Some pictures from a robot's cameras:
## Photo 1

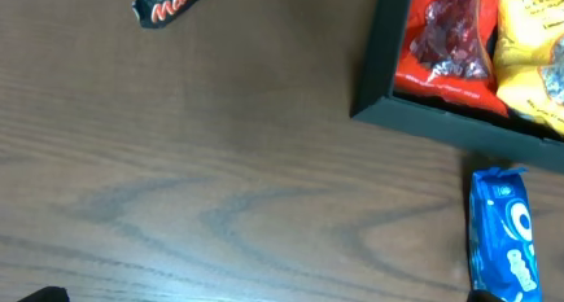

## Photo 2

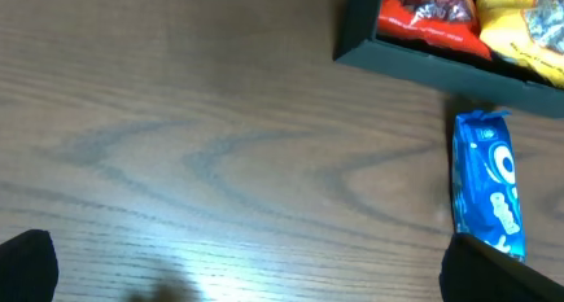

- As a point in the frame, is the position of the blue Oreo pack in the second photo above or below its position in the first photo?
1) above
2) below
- 1)
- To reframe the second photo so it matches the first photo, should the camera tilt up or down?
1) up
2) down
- 1)
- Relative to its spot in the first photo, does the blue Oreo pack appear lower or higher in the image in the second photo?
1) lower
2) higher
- 2)
